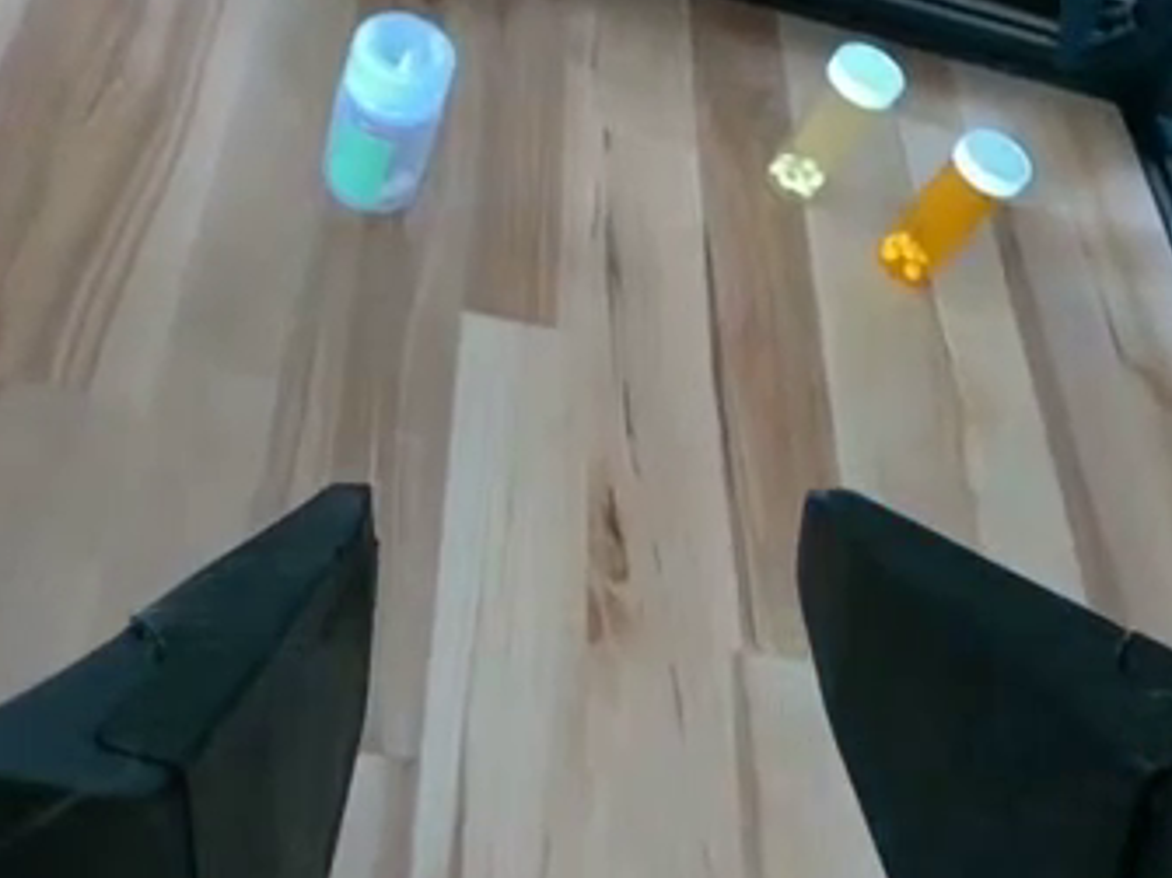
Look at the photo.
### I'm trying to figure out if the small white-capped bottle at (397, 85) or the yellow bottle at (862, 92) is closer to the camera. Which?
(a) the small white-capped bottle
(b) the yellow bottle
(a)

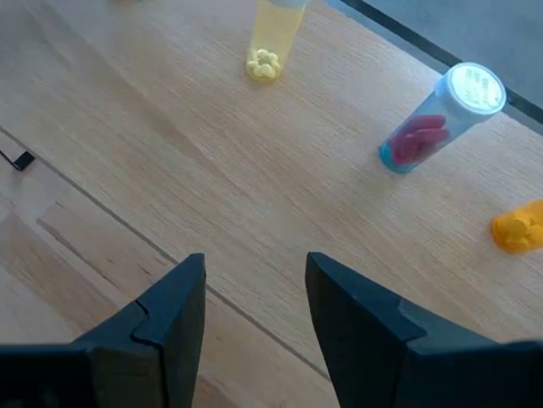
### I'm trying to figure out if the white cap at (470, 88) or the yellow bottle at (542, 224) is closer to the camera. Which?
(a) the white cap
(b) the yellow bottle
(a)

